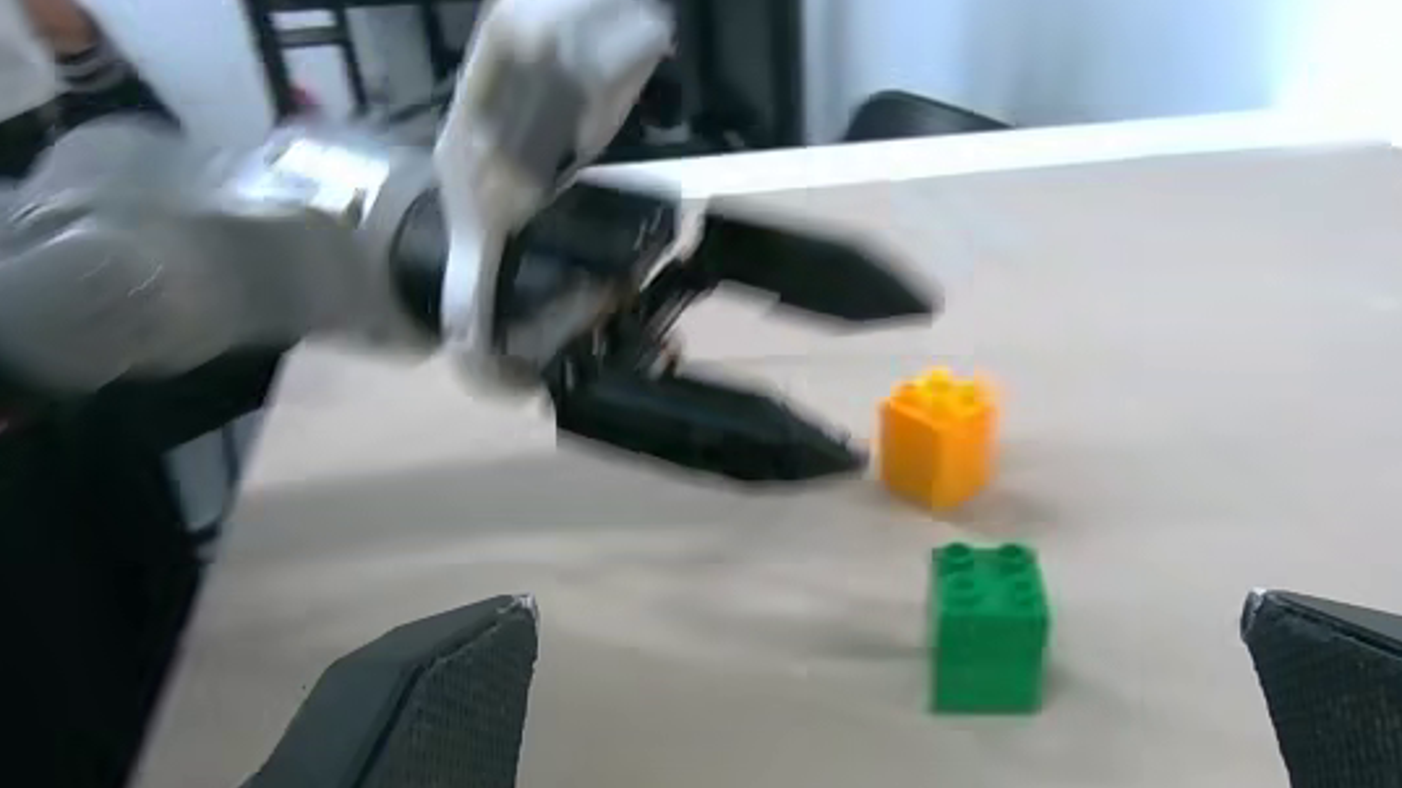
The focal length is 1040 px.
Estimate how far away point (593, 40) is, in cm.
23.7
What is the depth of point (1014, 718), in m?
0.29
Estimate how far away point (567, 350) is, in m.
0.29
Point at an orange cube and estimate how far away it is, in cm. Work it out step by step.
Position in the image: (935, 437)
Edge pixels: (929, 506), (943, 369)
Apparent span = sqrt((943 - 929)^2 + (506 - 369)^2) = 138 px
Actual span: about 5.0 cm
Distance = focal length * actual span / apparent span = 1040 * 5.0 / 138 = 37.7 cm
